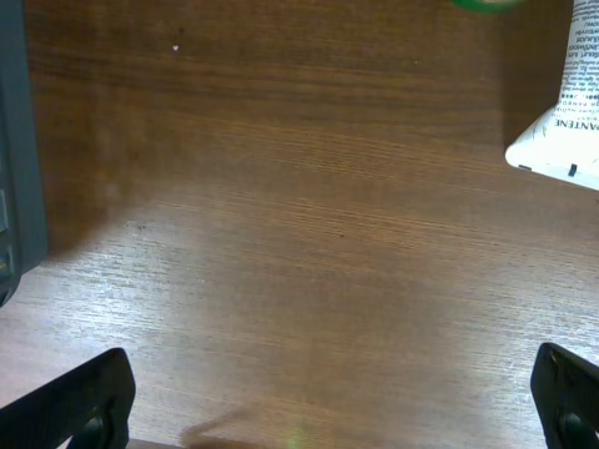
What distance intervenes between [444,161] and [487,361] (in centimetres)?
15.4

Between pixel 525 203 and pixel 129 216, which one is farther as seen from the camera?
pixel 129 216

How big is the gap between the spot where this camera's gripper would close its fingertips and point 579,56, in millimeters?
187

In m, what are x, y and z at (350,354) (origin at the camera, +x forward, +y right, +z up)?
(0.308, 0.039, -0.100)

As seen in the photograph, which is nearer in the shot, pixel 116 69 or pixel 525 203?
pixel 525 203

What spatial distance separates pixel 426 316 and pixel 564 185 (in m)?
0.127

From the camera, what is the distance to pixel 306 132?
0.261 meters

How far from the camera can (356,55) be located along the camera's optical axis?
24.1 cm

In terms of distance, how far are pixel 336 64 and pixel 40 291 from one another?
0.290m

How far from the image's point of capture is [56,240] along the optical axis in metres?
0.321

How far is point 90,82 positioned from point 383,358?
28.1 cm

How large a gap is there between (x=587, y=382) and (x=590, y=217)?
0.222 meters

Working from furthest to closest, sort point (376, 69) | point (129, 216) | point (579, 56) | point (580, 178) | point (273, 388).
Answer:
point (273, 388)
point (129, 216)
point (376, 69)
point (580, 178)
point (579, 56)

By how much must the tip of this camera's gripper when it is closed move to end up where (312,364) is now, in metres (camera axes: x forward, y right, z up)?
(0.222, 0.003, -0.076)

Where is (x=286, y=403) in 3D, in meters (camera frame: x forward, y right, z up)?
(0.333, -0.010, -0.147)

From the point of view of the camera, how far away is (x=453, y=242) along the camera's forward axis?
10.45 inches

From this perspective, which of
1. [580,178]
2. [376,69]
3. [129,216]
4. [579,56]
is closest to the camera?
[579,56]

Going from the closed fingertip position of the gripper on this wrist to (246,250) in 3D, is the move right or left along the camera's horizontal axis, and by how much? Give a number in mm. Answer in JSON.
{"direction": "left", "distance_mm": 45}

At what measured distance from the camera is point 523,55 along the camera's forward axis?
22.4 cm

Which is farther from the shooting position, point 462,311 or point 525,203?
point 462,311

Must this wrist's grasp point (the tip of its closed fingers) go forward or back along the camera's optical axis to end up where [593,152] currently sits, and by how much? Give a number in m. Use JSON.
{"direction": "forward", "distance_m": 0.098}

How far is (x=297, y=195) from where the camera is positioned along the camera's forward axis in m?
0.275

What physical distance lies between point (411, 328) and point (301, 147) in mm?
152

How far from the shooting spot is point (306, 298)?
299 mm

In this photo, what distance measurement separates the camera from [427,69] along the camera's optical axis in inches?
9.28

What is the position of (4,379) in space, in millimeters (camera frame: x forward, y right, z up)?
(377, -258, -137)

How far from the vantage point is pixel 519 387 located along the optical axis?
0.951 ft
